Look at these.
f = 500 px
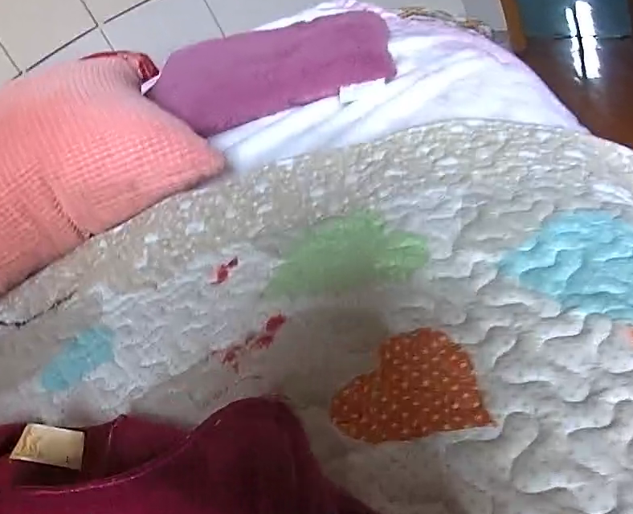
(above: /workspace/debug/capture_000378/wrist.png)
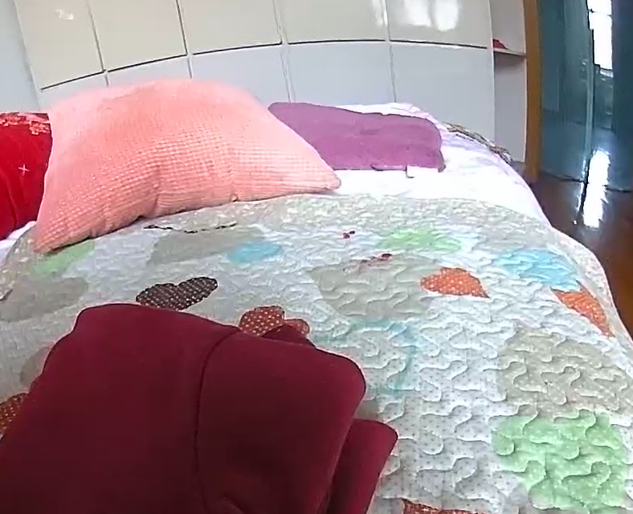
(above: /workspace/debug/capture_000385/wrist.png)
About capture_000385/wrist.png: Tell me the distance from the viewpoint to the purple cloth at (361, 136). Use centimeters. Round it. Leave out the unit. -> 90
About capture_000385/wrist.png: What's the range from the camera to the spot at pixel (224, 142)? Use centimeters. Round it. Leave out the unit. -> 64
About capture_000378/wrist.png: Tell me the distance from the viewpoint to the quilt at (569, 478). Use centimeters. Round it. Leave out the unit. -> 14
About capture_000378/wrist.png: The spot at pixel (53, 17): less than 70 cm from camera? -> no
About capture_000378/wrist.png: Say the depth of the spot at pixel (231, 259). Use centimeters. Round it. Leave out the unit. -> 31
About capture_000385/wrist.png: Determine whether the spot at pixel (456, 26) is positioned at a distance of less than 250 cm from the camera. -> yes
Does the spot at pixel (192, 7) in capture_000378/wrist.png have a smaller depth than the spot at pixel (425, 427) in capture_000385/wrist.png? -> no
